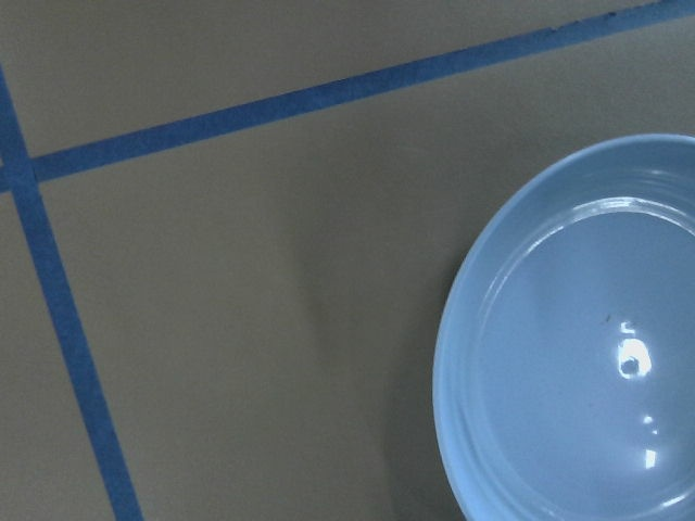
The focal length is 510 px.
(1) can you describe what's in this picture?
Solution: a shiny light-blue round dish, cut off by the right edge, sits on a plain grayish-brown surface. darker blue strips that look like tape run across the top and down the left side, crossing near the upper left. there are a few bright light reflections inside the dish.
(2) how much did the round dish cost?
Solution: there's no way to tell its price from the photo.
(3) Please report the distance between the lens and the light-blue plate at 575,338.
Solution: 8.4 inches.
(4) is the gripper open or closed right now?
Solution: can't tell, since no part of the gripper is visible in the photo.
